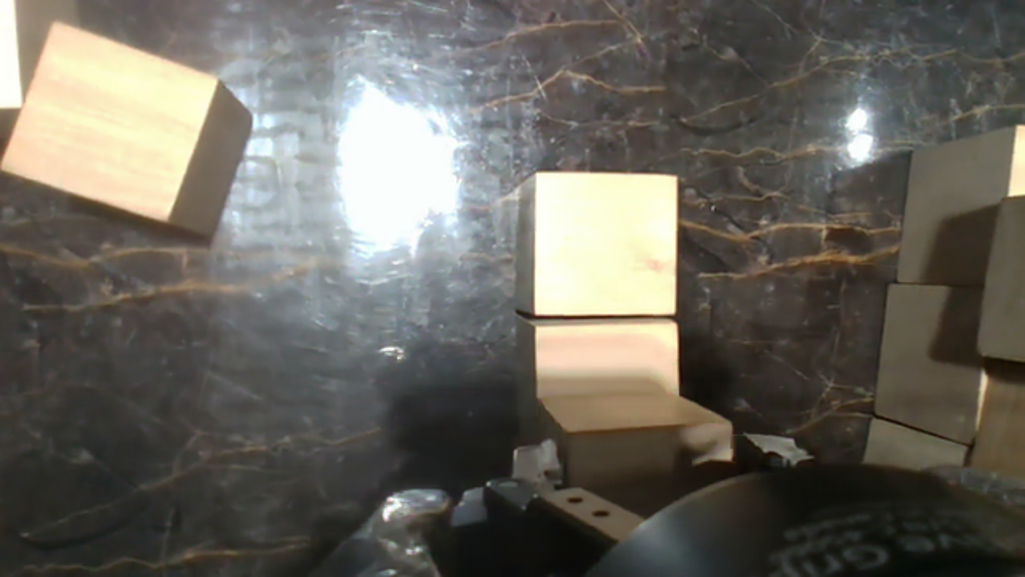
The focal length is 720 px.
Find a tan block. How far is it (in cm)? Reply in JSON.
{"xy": [931, 361], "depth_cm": 28.8}
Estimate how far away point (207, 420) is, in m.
0.28
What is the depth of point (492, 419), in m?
0.29
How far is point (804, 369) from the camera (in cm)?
31.7
